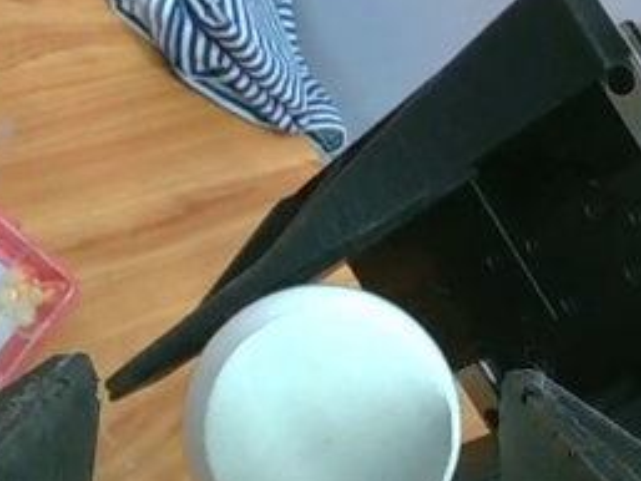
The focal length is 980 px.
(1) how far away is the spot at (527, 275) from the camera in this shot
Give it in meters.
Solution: 0.216 m
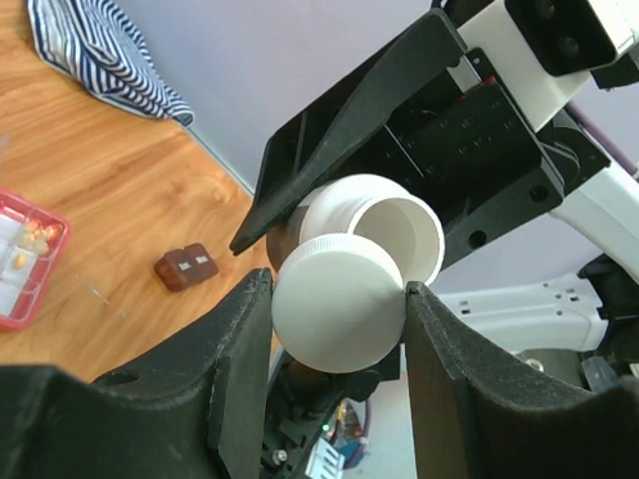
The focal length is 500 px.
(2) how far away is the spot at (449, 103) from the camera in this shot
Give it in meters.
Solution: 0.218 m
